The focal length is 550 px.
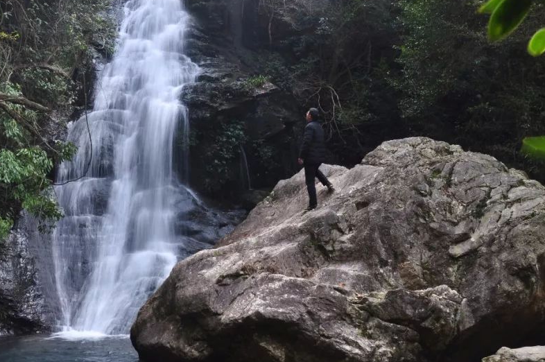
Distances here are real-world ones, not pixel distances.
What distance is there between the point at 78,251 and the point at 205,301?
7335mm

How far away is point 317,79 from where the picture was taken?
58.6 feet

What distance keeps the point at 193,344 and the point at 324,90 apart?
12.1m

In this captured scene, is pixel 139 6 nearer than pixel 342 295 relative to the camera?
No

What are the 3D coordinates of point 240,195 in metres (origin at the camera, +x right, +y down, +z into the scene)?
(-0.99, 0.43, 16.67)

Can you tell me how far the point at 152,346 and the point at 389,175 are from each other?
13.8 ft

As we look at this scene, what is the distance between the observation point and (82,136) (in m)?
15.1

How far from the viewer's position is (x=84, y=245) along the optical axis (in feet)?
44.1

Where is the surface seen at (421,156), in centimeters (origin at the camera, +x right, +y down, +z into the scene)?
(239, -40, 879)

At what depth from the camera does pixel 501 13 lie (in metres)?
0.85

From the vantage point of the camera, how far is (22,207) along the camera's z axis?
1204cm

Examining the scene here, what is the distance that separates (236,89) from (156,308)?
976cm

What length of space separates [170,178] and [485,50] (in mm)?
9121

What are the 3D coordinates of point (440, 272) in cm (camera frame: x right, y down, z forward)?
(221, 120, 724)

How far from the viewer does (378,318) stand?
6441mm

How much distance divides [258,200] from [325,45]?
5.74 m

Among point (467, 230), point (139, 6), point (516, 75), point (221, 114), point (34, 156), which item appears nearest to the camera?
point (467, 230)

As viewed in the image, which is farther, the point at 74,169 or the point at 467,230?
the point at 74,169

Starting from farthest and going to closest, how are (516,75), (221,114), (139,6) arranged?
1. (139,6)
2. (221,114)
3. (516,75)

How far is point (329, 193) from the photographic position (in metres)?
9.16

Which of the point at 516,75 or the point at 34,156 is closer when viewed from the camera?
the point at 34,156

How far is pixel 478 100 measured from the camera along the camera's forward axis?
14.5 meters

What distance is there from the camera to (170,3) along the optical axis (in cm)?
2000
